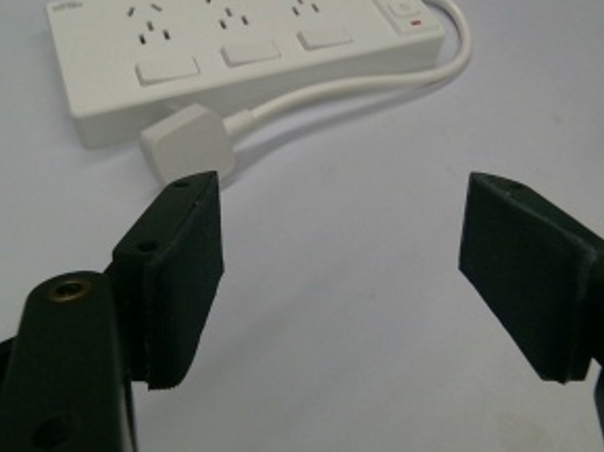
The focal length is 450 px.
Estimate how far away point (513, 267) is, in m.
0.089
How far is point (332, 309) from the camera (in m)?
0.197
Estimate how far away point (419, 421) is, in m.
0.178
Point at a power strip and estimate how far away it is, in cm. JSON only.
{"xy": [221, 40], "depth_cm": 24.2}
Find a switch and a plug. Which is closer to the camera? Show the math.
Switch: at (246, 53), depth ≈ 23.7 cm
Plug: at (184, 142), depth ≈ 20.0 cm
Comparison: 20.0 < 23.7
Closer to the camera: plug
